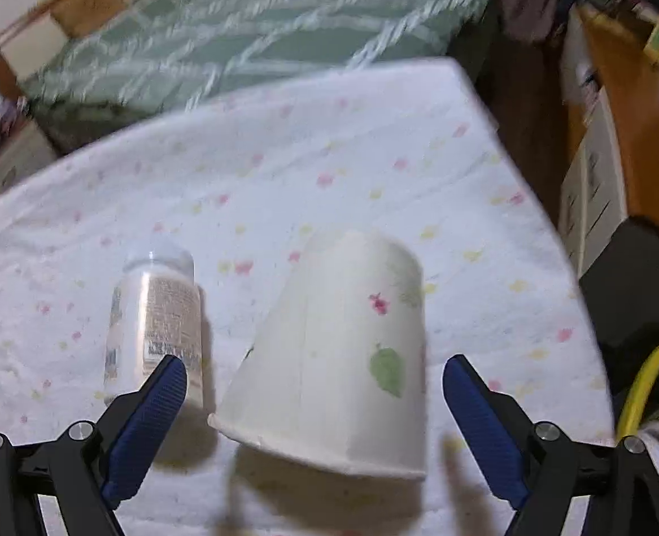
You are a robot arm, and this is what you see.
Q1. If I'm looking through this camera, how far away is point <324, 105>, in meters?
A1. 0.242m

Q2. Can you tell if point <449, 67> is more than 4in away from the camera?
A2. yes

